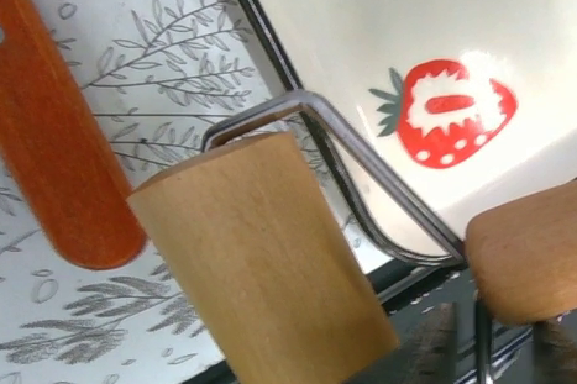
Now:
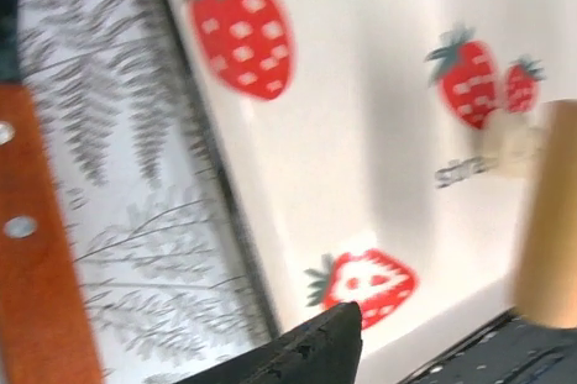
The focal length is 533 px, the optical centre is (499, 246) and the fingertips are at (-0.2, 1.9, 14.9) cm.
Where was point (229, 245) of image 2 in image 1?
[265, 62]
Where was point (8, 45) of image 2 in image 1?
out of view
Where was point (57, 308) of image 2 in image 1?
[66, 135]
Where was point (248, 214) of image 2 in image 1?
[275, 20]
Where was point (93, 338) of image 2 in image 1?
[130, 178]
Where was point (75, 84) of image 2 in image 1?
out of view
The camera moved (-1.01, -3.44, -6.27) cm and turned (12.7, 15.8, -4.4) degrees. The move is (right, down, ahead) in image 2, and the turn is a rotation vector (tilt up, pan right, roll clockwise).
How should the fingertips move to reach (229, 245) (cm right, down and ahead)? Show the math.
Match in image 1: (265, 62)
Lens distortion: small
Without the rotation = (265, 62) rotated by (-12.7, -15.8, 4.4) degrees = (95, 142)
Parallax in x = 95 - 229 = -134 px
Pixels from centre = 95 - 499 = -404 px
Depth = (focal length · move right - pixels from centre · move ahead) / parallax = (533 · (-1.01) - (-404) · (-6.27)) / (-134) = (-538.33 - 2533.08) / (-134) = -3071.41 / (-134) = 22.9 cm
Right of the camera = (x - centre x) · depth / focal length = (229 - 499) · 22.9 / 533 = -11.6 cm
Down from the camera = (y - centre y) · depth / focal length = (245 - 246) · 22.9 / 533 = 0.0 cm
From the fingertips = (right, down, depth) - fingertips = (-11.6, 0.0, 22.9) - (-0.2, 1.9, 14.9) = (-11.4, -1.9, 8.0) cm
Is that point where the fingertips would close? no
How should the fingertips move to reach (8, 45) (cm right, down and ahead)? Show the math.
Match in image 1: out of view, so can't triangulate
Depth ≈ 16.9 cm
Right of the camera ≈ -15.8 cm
Down from the camera ≈ -6.5 cm
From the fingertips = (right, down, depth) - fingertips = (-15.8, -6.5, 16.9) - (-0.2, 1.9, 14.9) = (-15.6, -8.4, 2.0) cm
Is that point where the fingertips would close? no
